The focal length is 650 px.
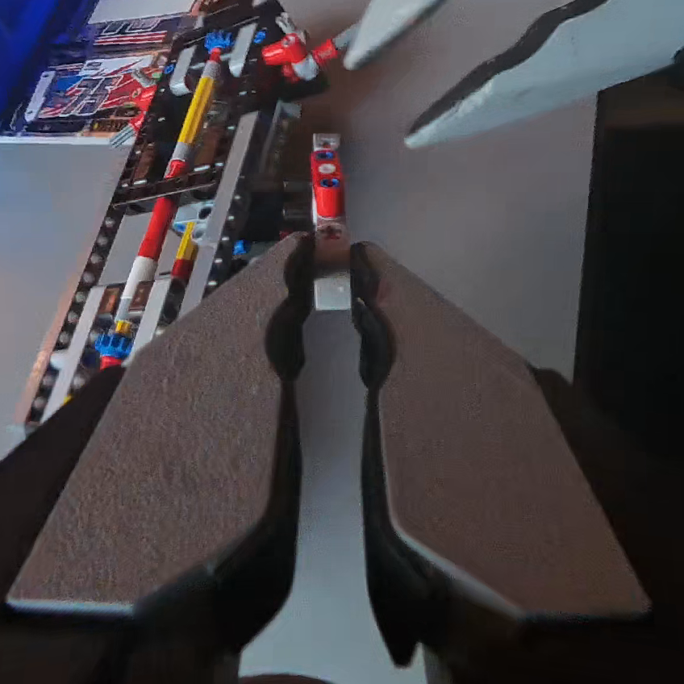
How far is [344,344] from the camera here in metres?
0.237

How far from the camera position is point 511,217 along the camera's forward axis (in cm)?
22.8

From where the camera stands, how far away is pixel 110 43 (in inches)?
14.49

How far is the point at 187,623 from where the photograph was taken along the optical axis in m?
0.068

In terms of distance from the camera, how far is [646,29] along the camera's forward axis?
5.64 inches

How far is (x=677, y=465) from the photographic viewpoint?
286mm

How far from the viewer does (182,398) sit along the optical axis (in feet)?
0.294

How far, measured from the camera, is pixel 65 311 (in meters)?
0.231
